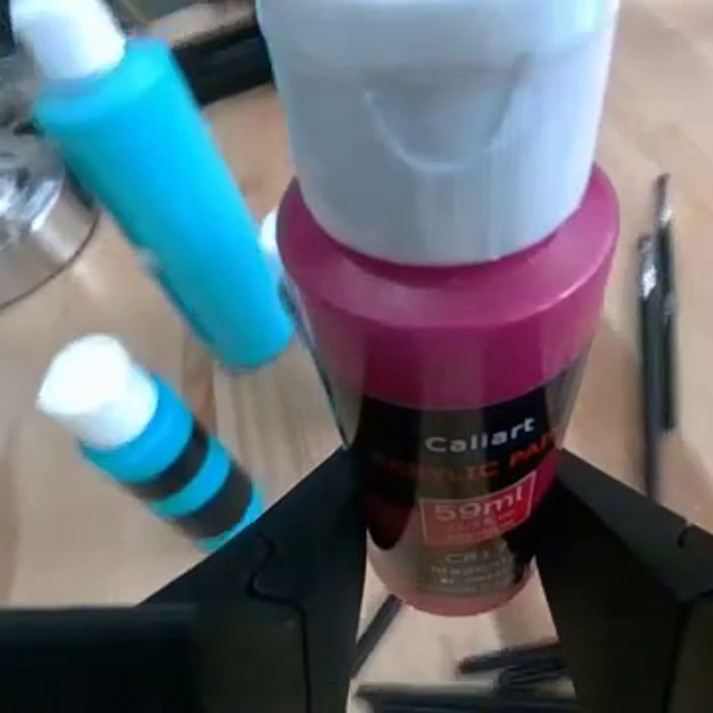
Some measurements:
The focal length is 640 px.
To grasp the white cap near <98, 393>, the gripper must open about 1.3 in.
